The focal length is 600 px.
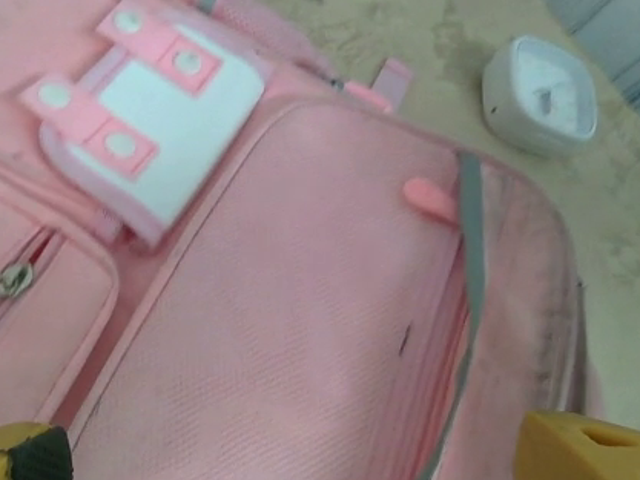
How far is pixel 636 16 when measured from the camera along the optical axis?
68.8 cm

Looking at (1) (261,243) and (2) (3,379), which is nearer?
(2) (3,379)

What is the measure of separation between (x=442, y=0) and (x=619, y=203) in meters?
0.25

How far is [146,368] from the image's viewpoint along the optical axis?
205 millimetres

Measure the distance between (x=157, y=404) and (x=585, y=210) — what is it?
437mm

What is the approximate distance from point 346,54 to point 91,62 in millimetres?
253

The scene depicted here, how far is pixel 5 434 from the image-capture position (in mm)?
84

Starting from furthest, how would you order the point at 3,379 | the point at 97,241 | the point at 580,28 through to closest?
the point at 580,28 → the point at 97,241 → the point at 3,379

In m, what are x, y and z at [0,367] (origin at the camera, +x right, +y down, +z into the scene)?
(-0.099, 0.040, 0.181)

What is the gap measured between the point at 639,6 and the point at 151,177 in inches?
25.73

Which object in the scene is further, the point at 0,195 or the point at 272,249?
the point at 272,249

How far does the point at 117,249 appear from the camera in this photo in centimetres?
22.7

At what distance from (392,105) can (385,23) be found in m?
0.09

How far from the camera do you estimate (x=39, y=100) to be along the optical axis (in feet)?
0.77

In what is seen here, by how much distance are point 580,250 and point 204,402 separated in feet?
1.26

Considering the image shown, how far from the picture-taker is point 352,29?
0.49 metres

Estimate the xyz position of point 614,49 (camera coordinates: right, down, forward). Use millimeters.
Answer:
(342, -222, 717)

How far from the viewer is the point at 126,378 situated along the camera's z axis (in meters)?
0.20

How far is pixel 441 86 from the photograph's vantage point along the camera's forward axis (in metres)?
0.51

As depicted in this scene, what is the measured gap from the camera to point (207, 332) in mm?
221

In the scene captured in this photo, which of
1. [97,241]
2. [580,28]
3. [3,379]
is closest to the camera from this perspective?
[3,379]

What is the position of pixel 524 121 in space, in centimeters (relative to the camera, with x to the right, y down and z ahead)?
(16.3, -9.5, 49.1)

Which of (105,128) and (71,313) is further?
(105,128)
